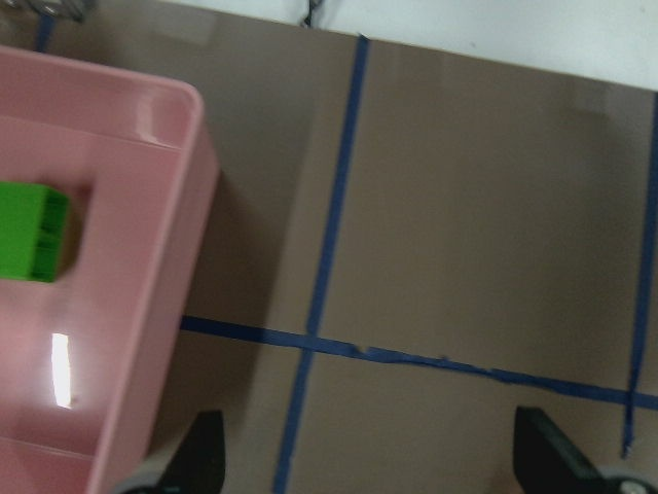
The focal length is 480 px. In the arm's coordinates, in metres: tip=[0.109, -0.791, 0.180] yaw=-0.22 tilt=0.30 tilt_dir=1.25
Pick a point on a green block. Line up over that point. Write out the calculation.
Green block: pixel (33, 210)
Spot straight below the gripper: (342, 377)
Error right in the picture ≈ -0.200 m
Error up in the picture ≈ 0.112 m
Picture right, in the arm's axes = (cos(yaw), sin(yaw)) = (cos(-0.22), sin(-0.22)) = (0.976, -0.218)
Picture up, in the arm's axes = (-sin(yaw), cos(yaw)) = (0.218, 0.976)
Move = error right × picture right + error up × picture up = -0.200 × (0.976, -0.218) + 0.112 × (0.218, 0.976) = (-0.171, 0.153) m
Target = tip + move = (0.109, -0.791) + (-0.171, 0.153) = (-0.062, -0.638) m
Distance to move = √((-0.171)² + 0.153²) = 0.229 m
Lined up before the move (within 0.02 m)? 0.229 ≥ 0.02, so no
